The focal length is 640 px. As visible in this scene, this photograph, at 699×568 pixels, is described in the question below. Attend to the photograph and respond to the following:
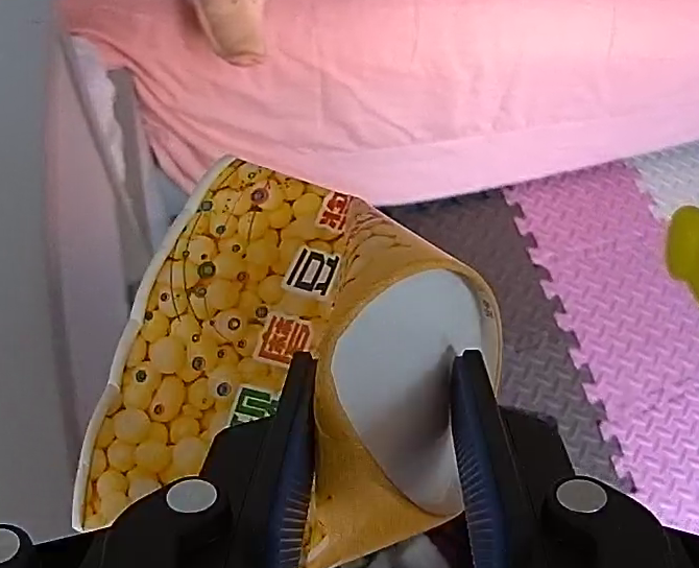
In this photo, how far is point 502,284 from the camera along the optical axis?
3.476ft

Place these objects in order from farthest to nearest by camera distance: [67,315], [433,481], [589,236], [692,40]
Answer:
1. [589,236]
2. [692,40]
3. [67,315]
4. [433,481]

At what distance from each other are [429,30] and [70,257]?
643 mm

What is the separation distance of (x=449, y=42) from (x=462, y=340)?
0.749 meters

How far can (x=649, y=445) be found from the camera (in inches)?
36.97

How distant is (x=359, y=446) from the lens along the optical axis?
10.1 cm

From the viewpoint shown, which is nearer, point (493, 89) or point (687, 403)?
point (493, 89)

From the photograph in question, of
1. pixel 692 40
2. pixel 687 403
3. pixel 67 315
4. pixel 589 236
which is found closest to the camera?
pixel 67 315

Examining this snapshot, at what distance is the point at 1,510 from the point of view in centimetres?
17.3

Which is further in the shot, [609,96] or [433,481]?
[609,96]

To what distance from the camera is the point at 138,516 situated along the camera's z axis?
2.98 inches

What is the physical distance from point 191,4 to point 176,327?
0.638 metres

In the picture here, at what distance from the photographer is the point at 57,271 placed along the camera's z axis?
22.1 centimetres

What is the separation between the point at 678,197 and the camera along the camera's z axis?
1167 millimetres

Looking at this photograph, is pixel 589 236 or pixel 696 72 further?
pixel 589 236

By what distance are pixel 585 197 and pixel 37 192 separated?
108.9cm

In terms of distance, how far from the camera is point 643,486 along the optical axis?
2.981 ft

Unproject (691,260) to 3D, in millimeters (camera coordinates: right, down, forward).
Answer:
(87, -5, 149)

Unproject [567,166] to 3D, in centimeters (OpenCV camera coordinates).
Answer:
(39.5, -21.1, 111.1)

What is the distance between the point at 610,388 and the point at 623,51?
0.537 meters

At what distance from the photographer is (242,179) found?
0.160 meters

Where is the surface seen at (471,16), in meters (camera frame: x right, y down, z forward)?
(0.156, -0.346, 0.773)

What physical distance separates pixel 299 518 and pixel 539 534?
38 mm
